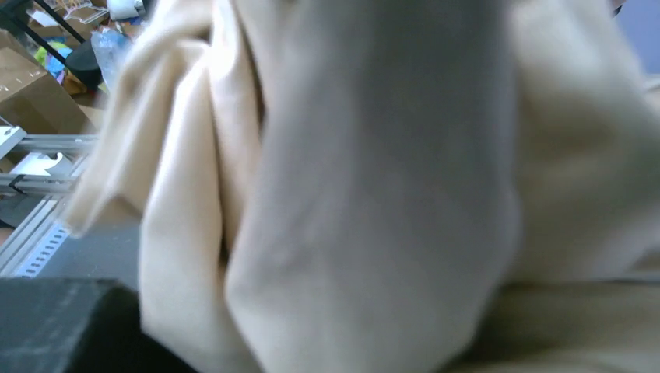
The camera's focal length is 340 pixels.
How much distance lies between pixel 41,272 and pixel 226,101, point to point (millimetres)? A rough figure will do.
690 mm
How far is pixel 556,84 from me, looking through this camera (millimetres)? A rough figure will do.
47 mm
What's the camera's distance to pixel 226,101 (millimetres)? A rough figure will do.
55 mm
